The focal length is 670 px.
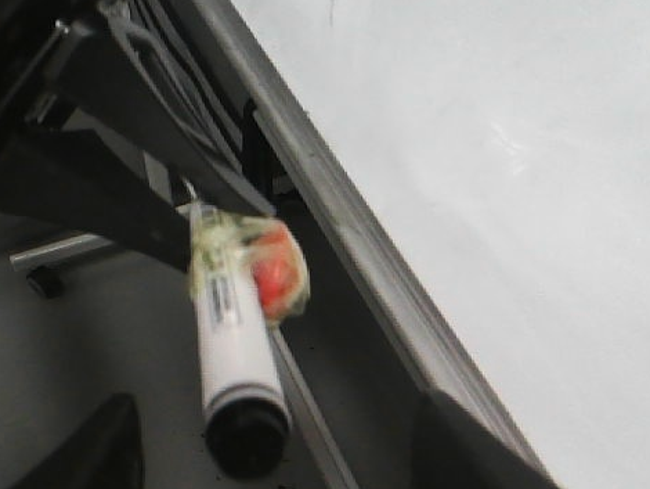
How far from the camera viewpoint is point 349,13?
0.34m

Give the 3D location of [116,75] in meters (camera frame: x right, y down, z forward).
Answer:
(-0.054, -0.044, 0.174)

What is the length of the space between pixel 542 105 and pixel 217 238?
155 millimetres

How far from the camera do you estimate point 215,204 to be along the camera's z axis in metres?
0.18

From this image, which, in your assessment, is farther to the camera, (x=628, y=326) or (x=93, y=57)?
(x=628, y=326)

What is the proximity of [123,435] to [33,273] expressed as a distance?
133.3cm

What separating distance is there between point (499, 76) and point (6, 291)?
4.157 ft

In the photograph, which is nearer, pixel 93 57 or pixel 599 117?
pixel 93 57

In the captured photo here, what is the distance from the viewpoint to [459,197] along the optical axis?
0.921 ft

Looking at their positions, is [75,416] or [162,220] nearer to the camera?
[162,220]

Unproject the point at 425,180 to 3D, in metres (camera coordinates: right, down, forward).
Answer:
(0.043, -0.027, 0.293)

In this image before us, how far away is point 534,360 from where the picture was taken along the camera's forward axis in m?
0.25

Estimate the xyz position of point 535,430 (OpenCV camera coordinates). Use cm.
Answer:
(7.4, 6.5, 24.2)

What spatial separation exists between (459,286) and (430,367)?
3.5 cm

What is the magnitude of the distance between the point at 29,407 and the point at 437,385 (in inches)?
43.49

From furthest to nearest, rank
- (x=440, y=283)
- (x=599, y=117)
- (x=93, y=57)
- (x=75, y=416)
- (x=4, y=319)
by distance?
(x=4, y=319) → (x=75, y=416) → (x=440, y=283) → (x=599, y=117) → (x=93, y=57)

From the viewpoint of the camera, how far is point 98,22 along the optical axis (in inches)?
6.78

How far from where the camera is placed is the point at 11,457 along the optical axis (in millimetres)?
1125

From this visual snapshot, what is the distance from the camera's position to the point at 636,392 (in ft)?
0.74

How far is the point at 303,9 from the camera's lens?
0.36 metres

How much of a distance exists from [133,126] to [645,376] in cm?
17.6

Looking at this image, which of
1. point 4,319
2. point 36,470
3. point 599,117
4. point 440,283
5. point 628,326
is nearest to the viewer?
point 36,470

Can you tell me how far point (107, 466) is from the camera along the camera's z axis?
3.40 inches
